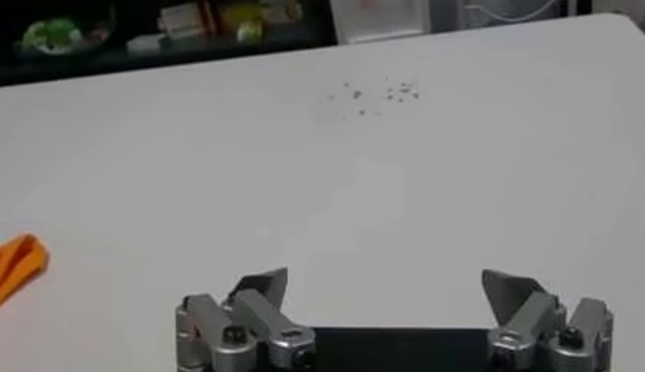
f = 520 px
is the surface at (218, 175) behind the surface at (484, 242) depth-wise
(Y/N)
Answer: Y
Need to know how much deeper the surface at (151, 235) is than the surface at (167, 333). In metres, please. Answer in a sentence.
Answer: The surface at (151, 235) is 0.091 m farther back.
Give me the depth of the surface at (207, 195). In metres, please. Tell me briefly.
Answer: 0.490 m or so.
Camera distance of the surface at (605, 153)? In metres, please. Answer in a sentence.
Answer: It's roughly 0.414 m from the lens.
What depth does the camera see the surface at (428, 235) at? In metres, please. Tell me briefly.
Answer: 0.385 m.
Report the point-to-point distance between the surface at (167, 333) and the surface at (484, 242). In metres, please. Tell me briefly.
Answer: About 0.232 m, straight-line.
